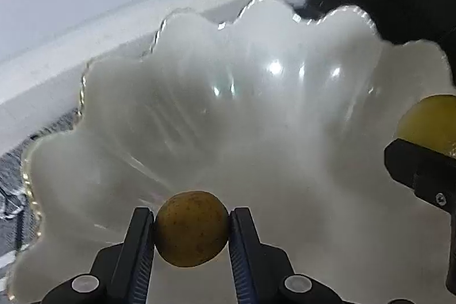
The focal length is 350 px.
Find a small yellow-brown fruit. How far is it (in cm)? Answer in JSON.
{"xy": [190, 236], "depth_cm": 10.4}
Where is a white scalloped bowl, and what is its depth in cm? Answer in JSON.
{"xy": [273, 111], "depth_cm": 23.2}
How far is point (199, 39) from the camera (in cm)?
21.4
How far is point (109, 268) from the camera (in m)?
0.081
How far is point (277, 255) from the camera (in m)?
0.086
